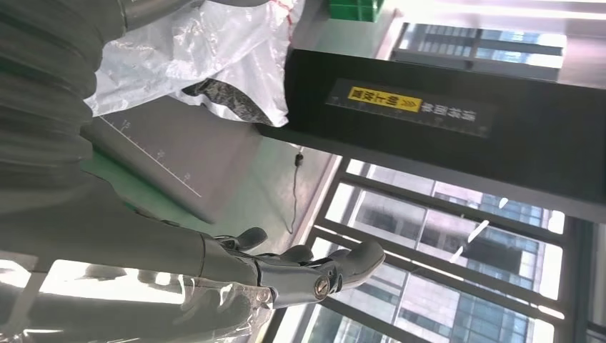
In the real scene, pixel (445, 328) and pixel (413, 218) are separated by 0.9 m, point to point.
The camera depth at pixel (413, 218) is 2.7 m.
Measured from the camera, pixel (535, 313) is 2.1 m away.
